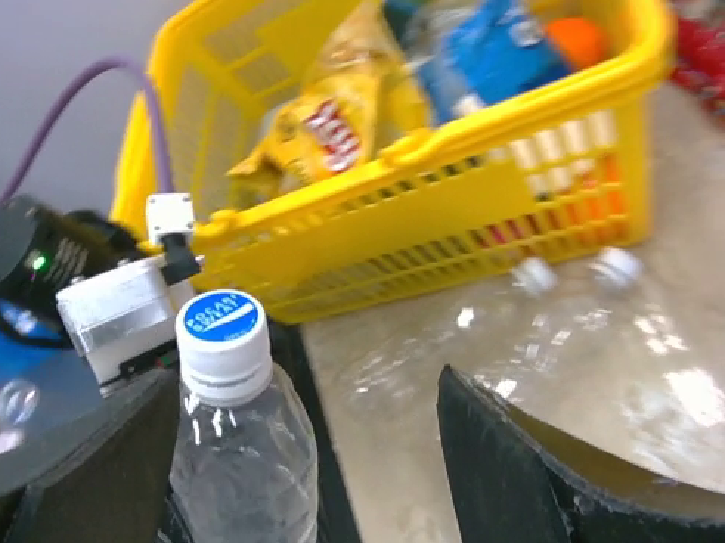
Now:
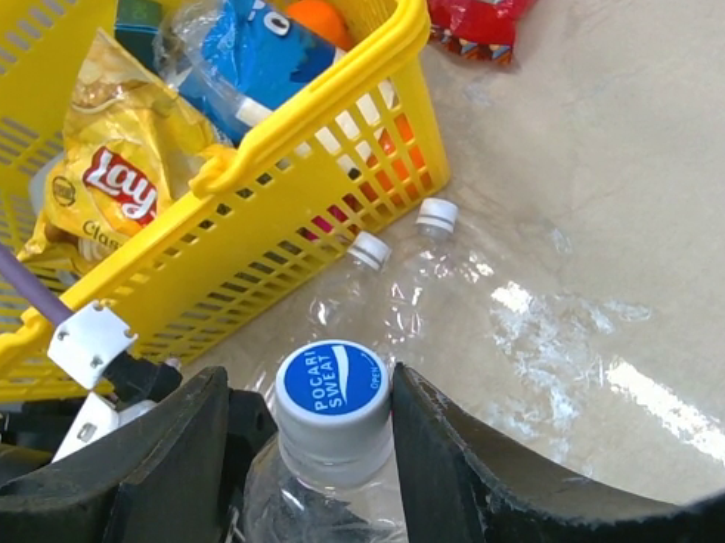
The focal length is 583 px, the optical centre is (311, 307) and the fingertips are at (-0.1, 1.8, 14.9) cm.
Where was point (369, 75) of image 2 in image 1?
[583, 103]
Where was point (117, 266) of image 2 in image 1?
[295, 202]
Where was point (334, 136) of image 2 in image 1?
[533, 152]
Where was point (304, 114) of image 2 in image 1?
[506, 121]
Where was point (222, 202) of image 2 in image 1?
[405, 179]
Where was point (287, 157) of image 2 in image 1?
[479, 156]
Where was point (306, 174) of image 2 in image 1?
[493, 180]
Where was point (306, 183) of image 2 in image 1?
[491, 188]
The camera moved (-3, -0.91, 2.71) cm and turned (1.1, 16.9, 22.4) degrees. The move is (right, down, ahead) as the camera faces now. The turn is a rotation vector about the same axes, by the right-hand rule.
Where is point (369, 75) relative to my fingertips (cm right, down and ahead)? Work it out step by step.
Same point in image 1: (583, 103)
Lens distortion: small
Without the rotation = (583, 103) rotated by (-1.1, -16.9, -22.4) degrees = (311, 78)
Disparity in x = 311 - 369 = -58 px
Pixels from centre = 311 - 311 = 0 px
Depth = (focal length × move right - pixels from centre × move ahead) / disparity = (583 × (-3) - 0 × 2.71) / (-58) = (-1749 - 0) / (-58) = -1749 / (-58) = 30.2 cm
Right of the camera = (x - centre x) × depth / focal length = (369 - 311) × 30.2 / 583 = 3.0 cm
Down from the camera = (y - centre y) × depth / focal length = (75 - 307) × 30.2 / 583 = -12.0 cm
Offset = (right, down, depth) - fingertips = (3.0, -12.0, 30.2) - (-0.1, 1.8, 14.9) = (3.1, -13.8, 15.3) cm
Between the fingers? no
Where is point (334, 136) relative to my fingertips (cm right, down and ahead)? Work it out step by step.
Same point in image 1: (533, 152)
Lens distortion: small
Without the rotation = (533, 152) rotated by (-1.1, -16.9, -22.4) degrees = (287, 134)
Disparity in x = 287 - 334 = -47 px
Pixels from centre = 287 - 311 = -24 px
Depth = (focal length × move right - pixels from centre × move ahead) / disparity = (583 × (-3) - (-24) × 2.71) / (-47) = (-1749 - (-65.04)) / (-47) = -1683.96 / (-47) = 35.8 cm
Right of the camera = (x - centre x) × depth / focal length = (334 - 311) × 35.8 / 583 = 1.4 cm
Down from the camera = (y - centre y) × depth / focal length = (136 - 307) × 35.8 / 583 = -10.5 cm
Offset = (right, down, depth) - fingertips = (1.4, -10.5, 35.8) - (-0.1, 1.8, 14.9) = (1.5, -12.3, 20.9) cm
Between the fingers? no
